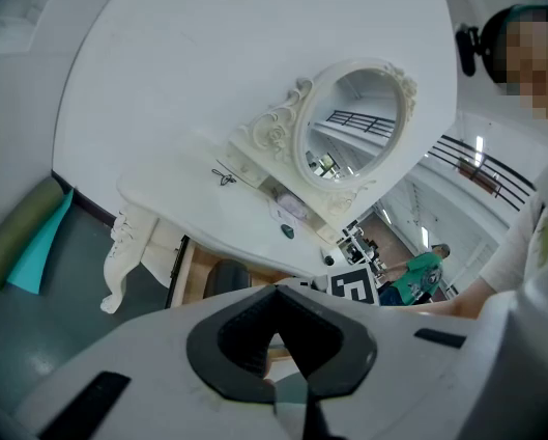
**The point at (400,238) — depth?
(a) 16.7 feet (b) 7.5 feet (c) 24.8 feet (d) 11.2 feet**
a

**At what distance from the camera does the point at (413,199) appear?
(a) 16.9 feet (b) 10.3 feet (c) 27.7 feet**
b

**farther from camera: the point at (244,154) or the point at (324,116)?
(a) the point at (324,116) (b) the point at (244,154)**
a

**Say the depth of the point at (345,91).
(a) 1.5 feet (b) 6.7 feet (c) 14.1 feet (d) 3.2 feet**
c

